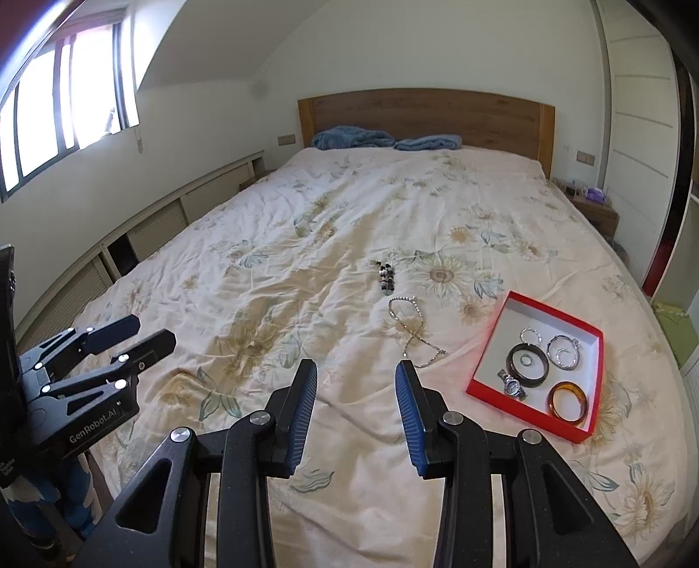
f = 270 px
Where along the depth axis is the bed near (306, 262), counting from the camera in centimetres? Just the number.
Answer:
58.5
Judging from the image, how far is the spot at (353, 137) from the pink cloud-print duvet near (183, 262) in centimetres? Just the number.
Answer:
No pink cloud-print duvet in this image
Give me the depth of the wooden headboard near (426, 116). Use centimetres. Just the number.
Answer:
148.4
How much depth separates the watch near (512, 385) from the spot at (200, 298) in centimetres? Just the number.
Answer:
21.4
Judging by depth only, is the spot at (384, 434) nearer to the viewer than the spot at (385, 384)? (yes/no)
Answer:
Yes
